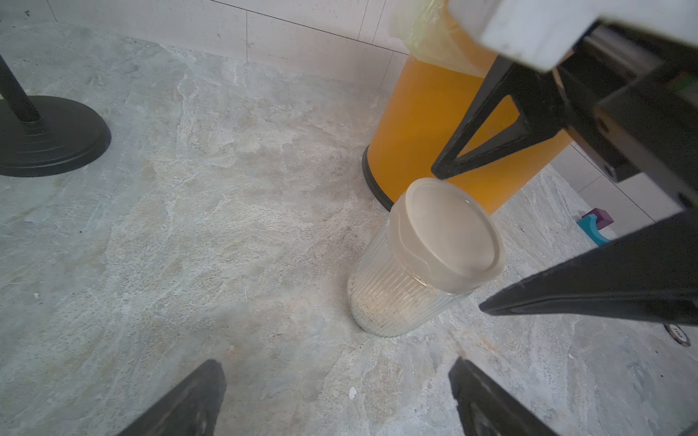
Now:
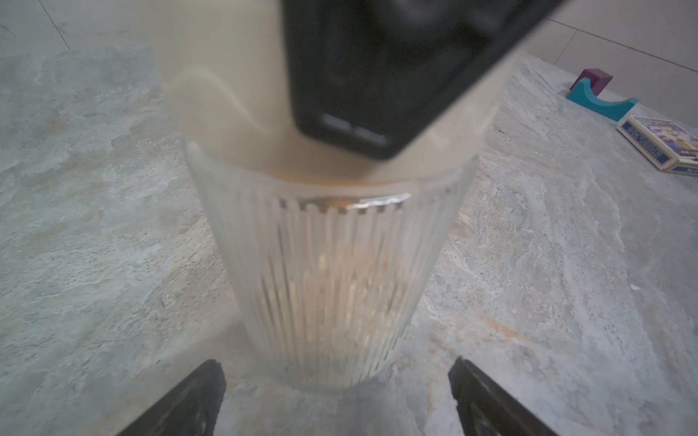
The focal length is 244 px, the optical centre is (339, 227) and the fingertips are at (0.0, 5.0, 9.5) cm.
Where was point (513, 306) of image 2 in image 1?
[497, 336]
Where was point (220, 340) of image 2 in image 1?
[343, 286]
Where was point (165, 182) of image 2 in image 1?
[313, 185]
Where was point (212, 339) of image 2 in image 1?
[338, 284]
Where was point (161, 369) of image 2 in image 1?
[316, 289]
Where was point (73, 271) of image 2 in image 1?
[271, 221]
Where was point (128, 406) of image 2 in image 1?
[301, 299]
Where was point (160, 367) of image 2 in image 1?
[315, 288]
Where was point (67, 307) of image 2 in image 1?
[269, 239]
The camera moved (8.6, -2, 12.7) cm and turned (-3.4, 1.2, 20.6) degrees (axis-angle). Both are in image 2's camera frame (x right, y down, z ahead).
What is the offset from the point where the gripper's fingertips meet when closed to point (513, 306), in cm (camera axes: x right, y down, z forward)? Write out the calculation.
In image 1: (497, 336)
Lens distortion: small, but non-square pixels can throw off triangulation
Depth by eye: about 16.8 cm
Right of the camera: about 12.1 cm
Down from the camera: about 5.1 cm
Offset = (right, down, depth) - fingertips = (12.1, 5.1, 16.8) - (0.0, 5.0, 9.5) = (12.1, 0.1, 7.3) cm
Would the fingertips close on that exact spot? no
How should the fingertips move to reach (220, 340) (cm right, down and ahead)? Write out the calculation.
In image 1: (343, 286)
Lens distortion: small
Corrected for the turn = (343, 286) rotated by (3.4, -1.2, -20.6) degrees = (356, 267)
Shift in x = 356 - 220 = 136 px
Pixels from centre = 356 - 339 = 17 px
Depth = (focal length * move right - pixels from centre * move ahead) / shift = (244 * 8.6 - 17 * 12.7) / 136 = (2098.4 - 215.9) / 136 = 1882.5 / 136 = 13.8 cm
Right of the camera: about -6.7 cm
Down from the camera: about 6.0 cm
Offset = (right, down, depth) - fingertips = (-6.7, 6.0, 13.8) - (0.0, 5.0, 9.5) = (-6.7, 1.0, 4.3) cm
Would the fingertips close on that exact spot? no
